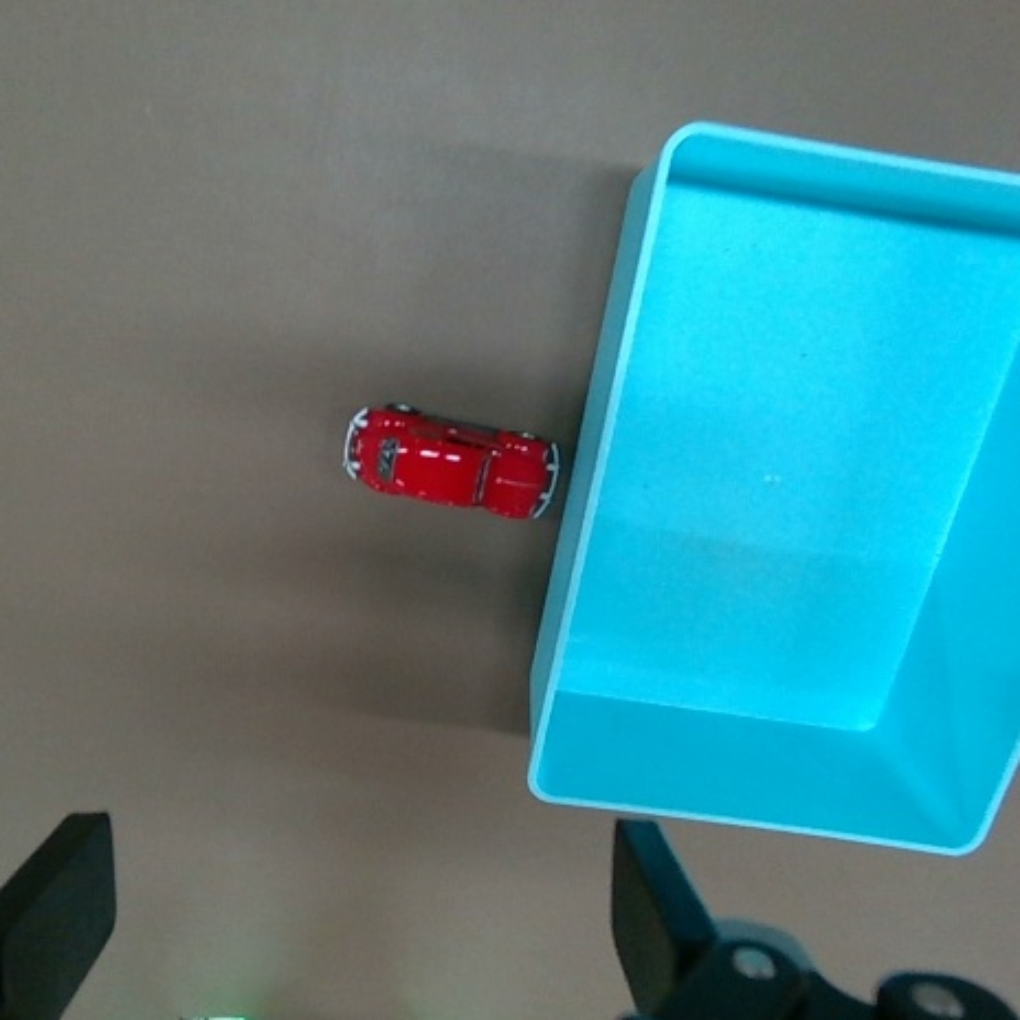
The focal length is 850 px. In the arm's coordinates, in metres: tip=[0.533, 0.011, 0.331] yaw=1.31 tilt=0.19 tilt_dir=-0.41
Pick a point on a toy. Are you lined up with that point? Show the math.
Toy: at (409, 451)
Spot straight below the gripper: (416, 477)
Error right in the image ≈ -0.003 m
Error up in the image ≈ 0.014 m
Image right, in the arm's axes = (cos(yaw), sin(yaw)) = (cos(1.31), sin(1.31)) = (0.258, 0.966)
Image up, in the arm's axes = (-sin(yaw), cos(yaw)) = (-0.966, 0.258)
Move = error right * image right + error up * image up = -0.003 * (0.258, 0.966) + 0.014 * (-0.966, 0.258) = (-0.014, 0.001) m
Target = tip + move = (0.533, 0.011) + (-0.014, 0.001) = (0.519, 0.012) m
Length of the move = sqrt((-0.014)^2 + 0.001^2) = 0.014 m
Lined up (within 0.02 m)? 0.014 < 0.02, so yes
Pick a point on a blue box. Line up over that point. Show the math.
Blue box: at (840, 537)
Spot straight below the gripper: (416, 477)
Error right in the image ≈ 0.243 m
Error up in the image ≈ -0.046 m
Image right, in the arm's axes = (cos(yaw), sin(yaw)) = (cos(1.31), sin(1.31)) = (0.258, 0.966)
Image up, in the arm's axes = (-sin(yaw), cos(yaw)) = (-0.966, 0.258)
Move = error right * image right + error up * image up = 0.243 * (0.258, 0.966) + (-0.046) * (-0.966, 0.258) = (0.107, 0.223) m
Target = tip + move = (0.533, 0.011) + (0.107, 0.223) = (0.640, 0.234) m
Length of the move = sqrt(0.107^2 + 0.223^2) = 0.247 m
Lined up before moving (within 0.02 m)? 0.247 >= 0.02, so no
